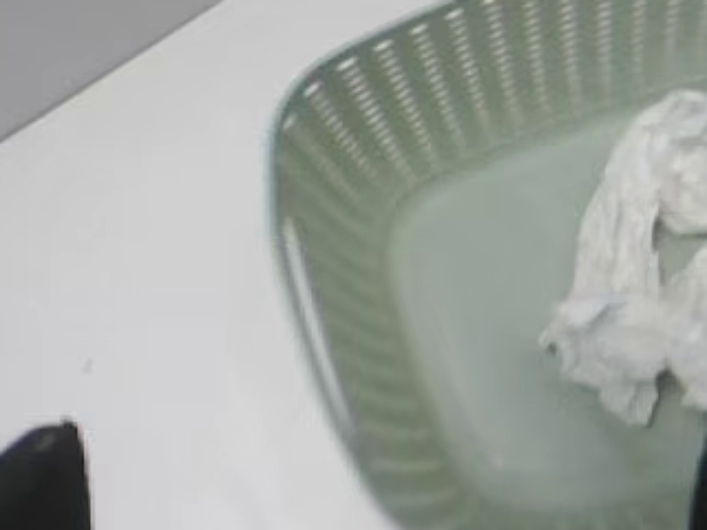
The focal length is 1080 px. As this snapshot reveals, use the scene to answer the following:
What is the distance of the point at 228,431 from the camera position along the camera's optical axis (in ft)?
1.218

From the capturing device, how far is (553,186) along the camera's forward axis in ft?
1.231

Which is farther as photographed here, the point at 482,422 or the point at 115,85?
the point at 115,85

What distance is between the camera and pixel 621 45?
349 millimetres

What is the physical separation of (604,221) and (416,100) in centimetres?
8.0

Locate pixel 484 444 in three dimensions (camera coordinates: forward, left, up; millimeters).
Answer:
(354, -43, -58)

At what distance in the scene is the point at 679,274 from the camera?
1.164 ft

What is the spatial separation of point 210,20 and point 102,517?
0.637ft

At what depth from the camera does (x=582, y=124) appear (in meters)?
0.376

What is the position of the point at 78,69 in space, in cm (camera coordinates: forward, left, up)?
(41.5, 10.5, 7.5)

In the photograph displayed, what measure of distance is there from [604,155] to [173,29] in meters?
0.178

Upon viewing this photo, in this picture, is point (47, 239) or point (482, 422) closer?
point (482, 422)

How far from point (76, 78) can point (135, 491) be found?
0.524 feet

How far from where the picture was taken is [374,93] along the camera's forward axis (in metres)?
0.322

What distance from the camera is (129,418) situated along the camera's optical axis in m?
0.380

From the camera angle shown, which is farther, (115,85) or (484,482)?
(115,85)

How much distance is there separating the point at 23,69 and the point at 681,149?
0.772ft

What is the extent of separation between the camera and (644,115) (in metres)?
0.371

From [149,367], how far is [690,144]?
7.92 inches

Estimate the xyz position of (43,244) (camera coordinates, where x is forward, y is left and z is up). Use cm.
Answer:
(40.9, 11.6, 0.8)

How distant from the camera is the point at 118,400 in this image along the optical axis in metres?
0.383
